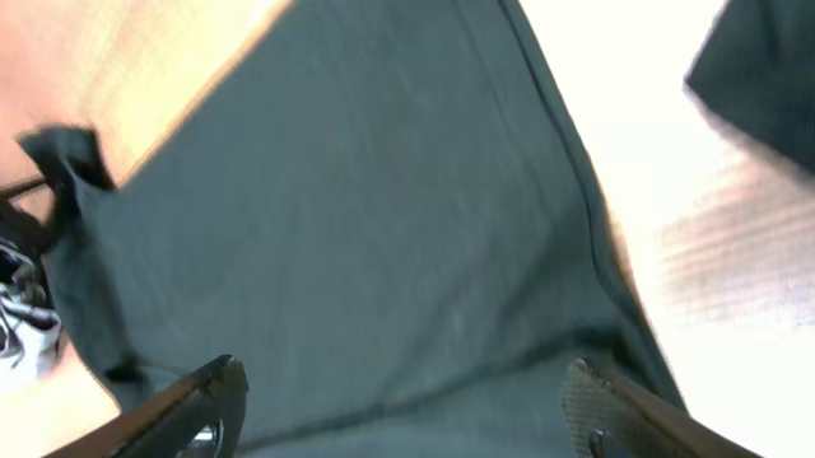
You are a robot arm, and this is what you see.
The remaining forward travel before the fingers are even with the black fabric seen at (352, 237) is 15 cm.
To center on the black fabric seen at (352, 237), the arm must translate left.
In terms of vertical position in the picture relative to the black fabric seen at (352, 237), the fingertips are further down.
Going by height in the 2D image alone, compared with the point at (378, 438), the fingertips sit higher.
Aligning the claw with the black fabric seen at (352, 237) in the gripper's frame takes 3 cm left and 4 cm down.
